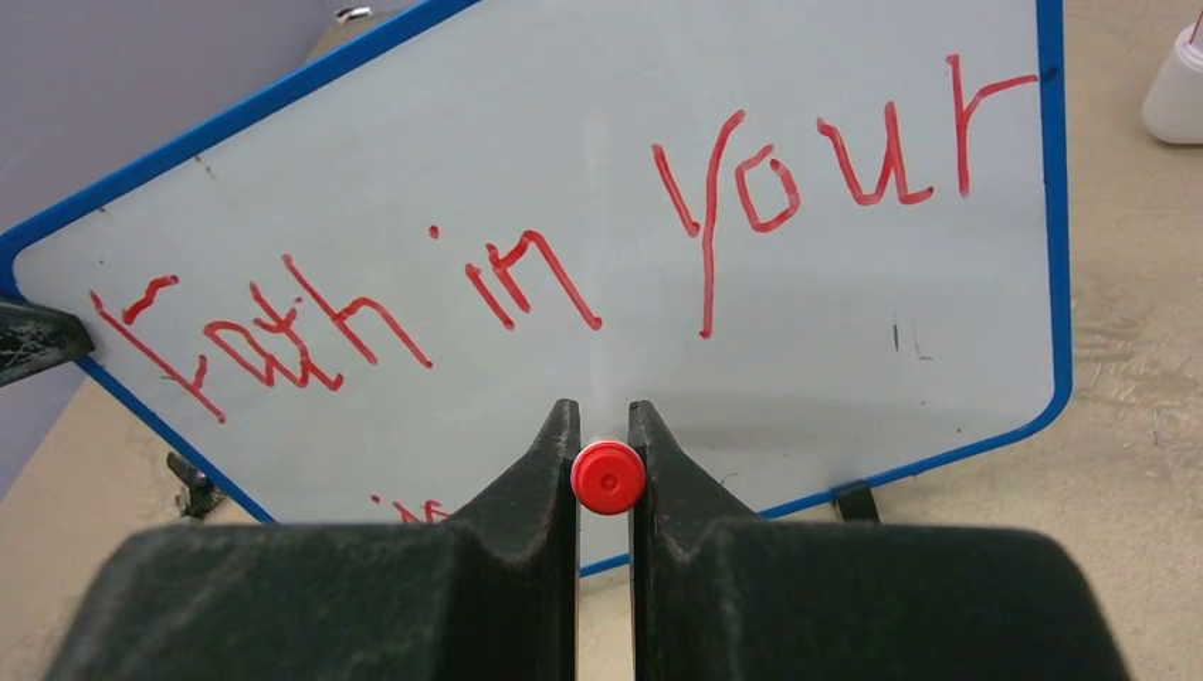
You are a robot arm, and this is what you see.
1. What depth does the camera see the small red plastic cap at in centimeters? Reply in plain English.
9.1 cm or so.
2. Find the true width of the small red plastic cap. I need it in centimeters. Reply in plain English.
About 1.1 cm across.
